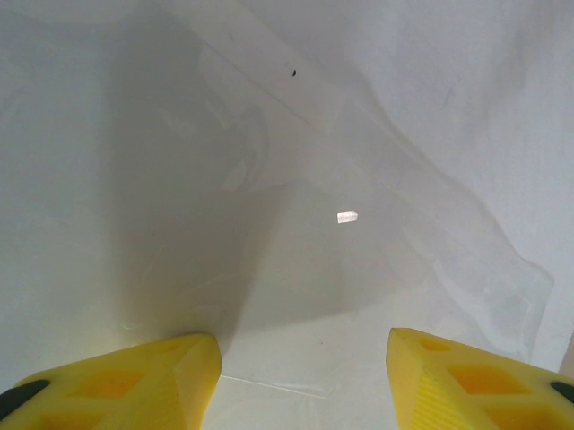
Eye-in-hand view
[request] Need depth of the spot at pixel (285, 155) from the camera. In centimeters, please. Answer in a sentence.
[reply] The spot at pixel (285, 155) has a depth from the camera of 7.8 cm.
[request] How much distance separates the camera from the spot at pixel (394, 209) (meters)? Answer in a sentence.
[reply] From the viewpoint of this photo, the spot at pixel (394, 209) is 0.094 m away.
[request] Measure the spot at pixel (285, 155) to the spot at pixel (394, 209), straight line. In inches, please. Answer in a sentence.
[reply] From the spot at pixel (285, 155) to the spot at pixel (394, 209) it is 1.4 in.
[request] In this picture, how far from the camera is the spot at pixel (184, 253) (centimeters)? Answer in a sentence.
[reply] The spot at pixel (184, 253) has a depth from the camera of 7.7 cm.
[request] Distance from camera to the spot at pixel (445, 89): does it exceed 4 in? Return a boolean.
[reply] false
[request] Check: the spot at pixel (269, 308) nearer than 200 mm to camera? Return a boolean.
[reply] true
